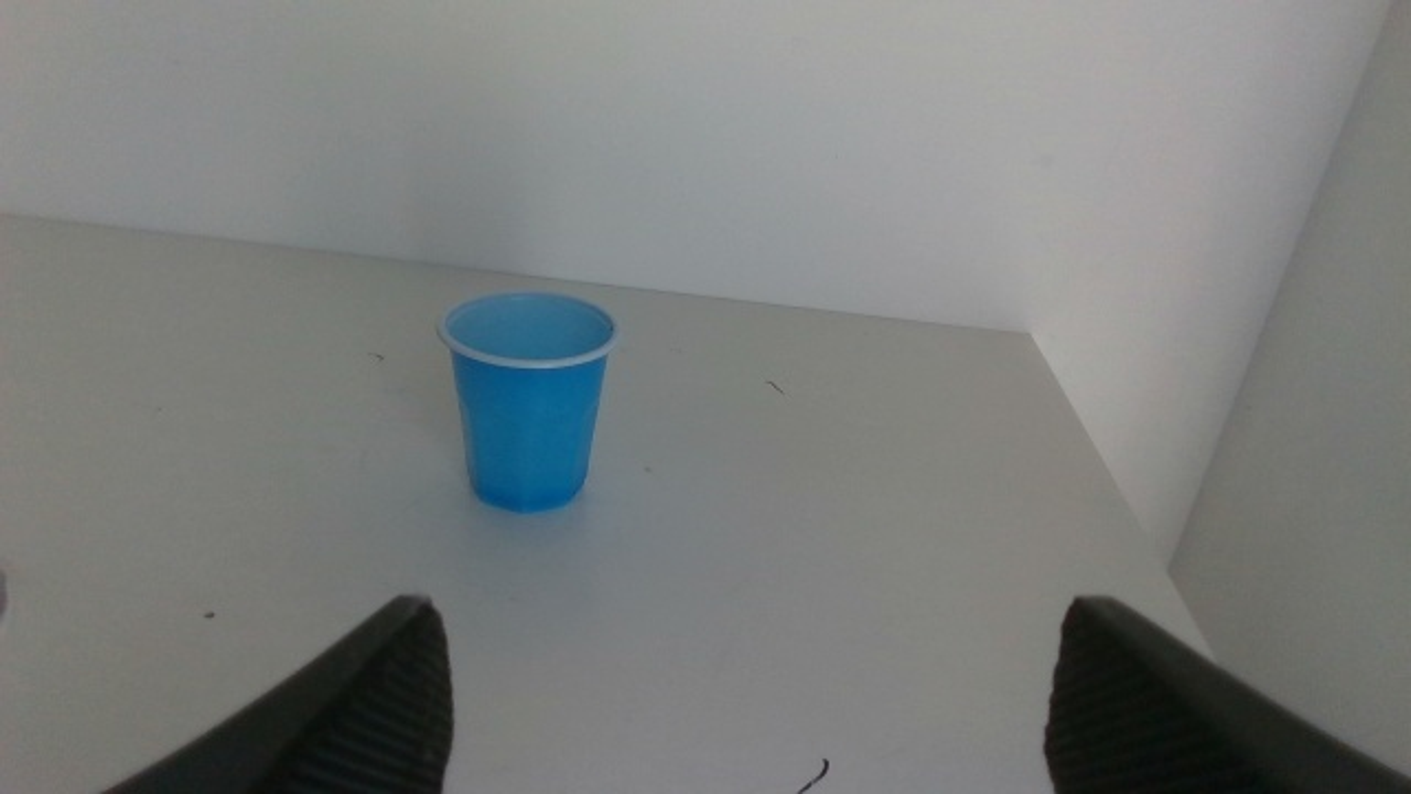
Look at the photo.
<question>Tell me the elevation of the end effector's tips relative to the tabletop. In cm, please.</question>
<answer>The drop is 15.9 centimeters.</answer>
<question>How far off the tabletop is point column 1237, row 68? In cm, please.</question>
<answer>Its height is 17.1 centimeters.</answer>
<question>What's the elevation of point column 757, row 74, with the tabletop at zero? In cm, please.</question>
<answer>It's 14.2 centimeters up.</answer>
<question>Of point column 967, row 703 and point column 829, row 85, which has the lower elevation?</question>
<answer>It's point column 967, row 703.</answer>
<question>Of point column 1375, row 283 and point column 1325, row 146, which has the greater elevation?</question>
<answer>Point column 1325, row 146 is higher.</answer>
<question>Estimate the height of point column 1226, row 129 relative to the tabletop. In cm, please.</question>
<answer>Its height is 13.9 centimeters.</answer>
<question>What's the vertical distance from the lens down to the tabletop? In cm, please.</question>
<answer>The camera is at 24.2 centimeters.</answer>
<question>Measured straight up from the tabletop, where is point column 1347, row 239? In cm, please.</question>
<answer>It's 9.7 centimeters up.</answer>
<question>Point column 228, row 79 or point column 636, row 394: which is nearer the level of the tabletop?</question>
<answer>It's point column 636, row 394.</answer>
